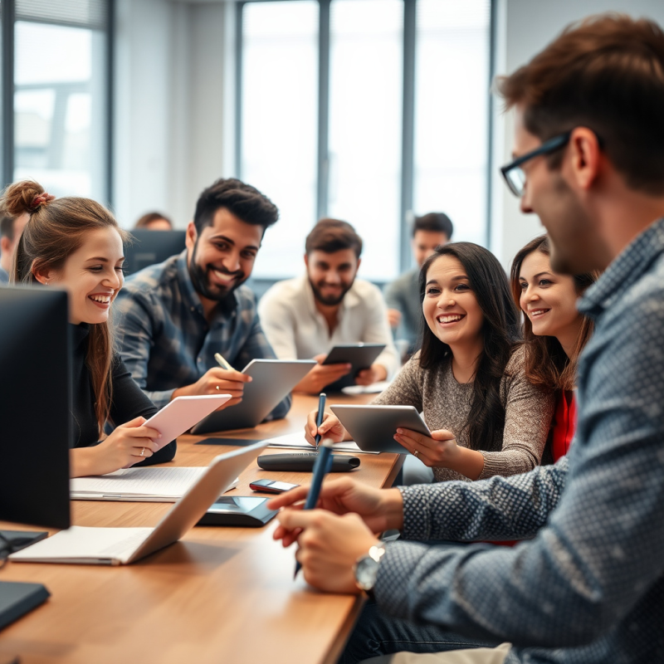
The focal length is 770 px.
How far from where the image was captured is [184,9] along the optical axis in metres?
5.95

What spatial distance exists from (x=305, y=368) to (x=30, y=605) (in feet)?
4.10

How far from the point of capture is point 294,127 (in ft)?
19.9

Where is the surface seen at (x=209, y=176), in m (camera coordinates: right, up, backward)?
(-0.96, 1.22, -6.05)

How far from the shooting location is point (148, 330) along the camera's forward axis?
234 centimetres

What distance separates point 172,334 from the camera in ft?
7.95

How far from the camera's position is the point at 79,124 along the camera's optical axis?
538cm

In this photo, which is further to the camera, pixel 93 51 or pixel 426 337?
pixel 93 51

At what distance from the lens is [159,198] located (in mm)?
5930

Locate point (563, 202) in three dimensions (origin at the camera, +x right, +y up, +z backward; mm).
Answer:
(261, 145, -867)

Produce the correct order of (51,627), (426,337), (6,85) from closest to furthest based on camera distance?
1. (51,627)
2. (426,337)
3. (6,85)

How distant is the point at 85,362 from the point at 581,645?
1.25 m

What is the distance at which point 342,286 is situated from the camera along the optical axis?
3.47 metres

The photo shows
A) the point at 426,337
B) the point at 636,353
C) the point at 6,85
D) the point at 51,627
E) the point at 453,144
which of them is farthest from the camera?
the point at 453,144

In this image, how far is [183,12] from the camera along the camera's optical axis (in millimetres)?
5934

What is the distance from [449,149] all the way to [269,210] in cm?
357

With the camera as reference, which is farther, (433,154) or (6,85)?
(433,154)

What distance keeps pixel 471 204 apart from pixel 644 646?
5189mm

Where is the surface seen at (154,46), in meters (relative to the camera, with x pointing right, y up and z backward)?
(-1.32, 2.13, -5.76)

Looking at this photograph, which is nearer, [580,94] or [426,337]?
[580,94]

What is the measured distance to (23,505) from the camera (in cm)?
94

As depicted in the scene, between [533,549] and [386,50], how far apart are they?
562cm

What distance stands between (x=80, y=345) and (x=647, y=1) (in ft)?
15.4
